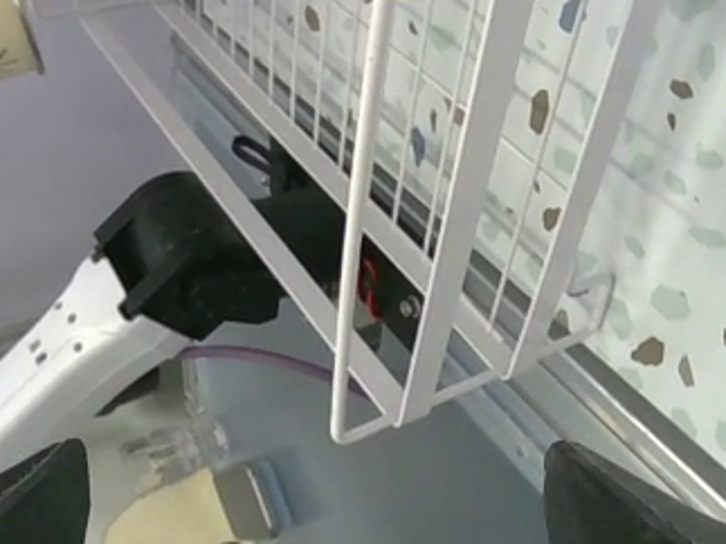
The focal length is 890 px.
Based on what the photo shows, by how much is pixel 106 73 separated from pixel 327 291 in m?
0.322

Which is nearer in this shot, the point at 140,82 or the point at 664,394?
the point at 664,394

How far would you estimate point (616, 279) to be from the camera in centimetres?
38.1

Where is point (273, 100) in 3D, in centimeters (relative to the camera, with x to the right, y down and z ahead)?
(-6.1, -11.4, 60.6)

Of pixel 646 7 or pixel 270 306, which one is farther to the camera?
pixel 270 306

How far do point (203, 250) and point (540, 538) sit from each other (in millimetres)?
240

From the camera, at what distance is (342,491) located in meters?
0.706

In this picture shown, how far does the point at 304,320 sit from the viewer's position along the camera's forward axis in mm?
676

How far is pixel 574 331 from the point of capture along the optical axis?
0.396m

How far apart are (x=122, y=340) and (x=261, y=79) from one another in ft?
0.780

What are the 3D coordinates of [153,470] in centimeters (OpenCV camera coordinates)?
(-23.6, 22.4, 97.2)

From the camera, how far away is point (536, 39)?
0.385 meters

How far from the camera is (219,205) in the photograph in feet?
1.616

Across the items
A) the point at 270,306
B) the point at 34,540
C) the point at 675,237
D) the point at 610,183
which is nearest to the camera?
the point at 34,540

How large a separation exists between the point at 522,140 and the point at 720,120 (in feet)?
0.352

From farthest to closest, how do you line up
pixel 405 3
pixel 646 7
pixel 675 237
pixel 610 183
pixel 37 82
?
1. pixel 37 82
2. pixel 405 3
3. pixel 610 183
4. pixel 675 237
5. pixel 646 7

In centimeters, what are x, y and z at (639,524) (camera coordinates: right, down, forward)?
(3.3, 3.0, 10.4)

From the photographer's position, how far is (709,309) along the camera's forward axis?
0.342 m

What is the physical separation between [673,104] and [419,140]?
0.568 feet

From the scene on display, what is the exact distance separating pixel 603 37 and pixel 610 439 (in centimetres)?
17.8

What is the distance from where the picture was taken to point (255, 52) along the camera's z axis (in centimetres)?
63.4

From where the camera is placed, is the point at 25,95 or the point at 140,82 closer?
the point at 140,82

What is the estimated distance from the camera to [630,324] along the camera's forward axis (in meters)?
0.381
